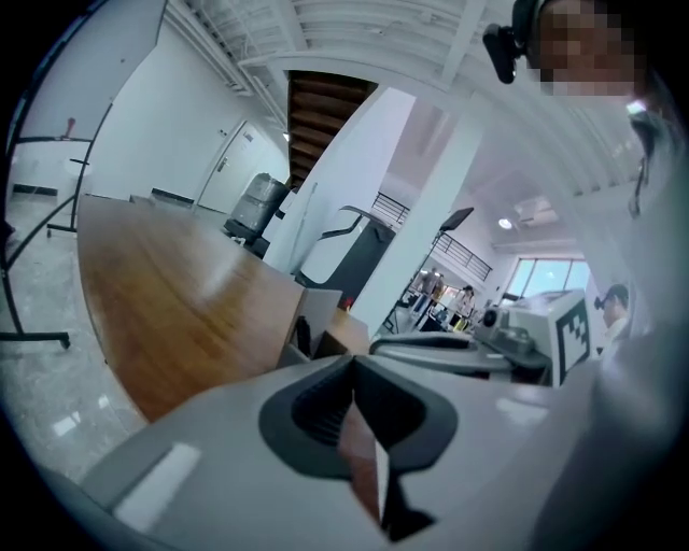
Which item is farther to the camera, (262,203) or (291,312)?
(262,203)

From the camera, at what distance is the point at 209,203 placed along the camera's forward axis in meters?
2.63

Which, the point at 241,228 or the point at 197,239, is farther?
the point at 241,228

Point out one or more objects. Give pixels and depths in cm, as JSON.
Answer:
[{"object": "holder", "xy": [320, 322], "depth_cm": 20.4}]

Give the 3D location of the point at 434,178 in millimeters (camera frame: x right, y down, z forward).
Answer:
(581, -647, 904)

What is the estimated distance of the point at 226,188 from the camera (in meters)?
2.82

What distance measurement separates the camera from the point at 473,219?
18.398ft

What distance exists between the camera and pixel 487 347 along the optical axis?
4.42 inches

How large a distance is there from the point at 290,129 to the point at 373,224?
2.35m

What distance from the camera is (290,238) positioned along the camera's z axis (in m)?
1.29

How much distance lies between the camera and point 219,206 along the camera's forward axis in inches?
113.50

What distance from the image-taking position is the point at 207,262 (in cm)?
37.3

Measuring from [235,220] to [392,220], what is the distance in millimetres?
5412

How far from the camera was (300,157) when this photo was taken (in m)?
2.49

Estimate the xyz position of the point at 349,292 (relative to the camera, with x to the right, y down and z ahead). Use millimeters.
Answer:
(26, 146, 1419)

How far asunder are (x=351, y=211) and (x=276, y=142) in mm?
3671

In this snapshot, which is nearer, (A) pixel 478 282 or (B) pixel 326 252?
(B) pixel 326 252

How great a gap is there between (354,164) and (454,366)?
6.581ft
